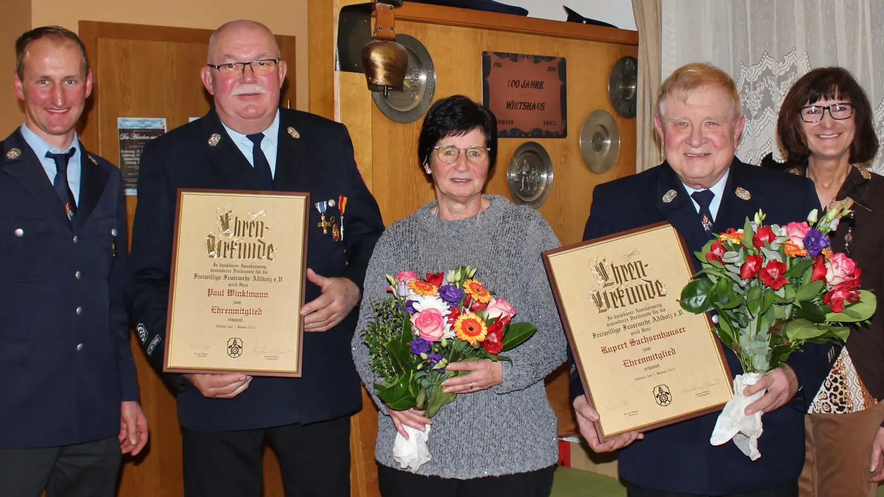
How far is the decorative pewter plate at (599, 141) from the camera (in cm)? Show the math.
Edges: (599, 109), (599, 173)
True size: about 34.5 cm
Size in pixels = 173 - 109 = 64 px
Focal length: about 770 px
Depth = focal length * true size / size in pixels = 770 * 34.5 / 64 = 415.1 cm
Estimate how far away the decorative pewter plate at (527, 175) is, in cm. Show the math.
Edges: (533, 141), (533, 208)
True size: about 33.6 cm
Size in pixels = 208 - 141 = 67 px
Depth = focal length * true size / size in pixels = 770 * 33.6 / 67 = 386.1 cm
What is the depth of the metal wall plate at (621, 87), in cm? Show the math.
Edges: (623, 56), (622, 117)
True size: about 33.3 cm
Size in pixels = sqrt((623 - 622)^2 + (117 - 56)^2) = 61 px
Depth = focal length * true size / size in pixels = 770 * 33.3 / 61 = 420.3 cm
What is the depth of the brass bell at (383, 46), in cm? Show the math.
Edges: (382, 2), (386, 91)
True size: about 37.2 cm
Size in pixels = sqrt((386 - 382)^2 + (91 - 2)^2) = 89 px
Depth = focal length * true size / size in pixels = 770 * 37.2 / 89 = 321.8 cm
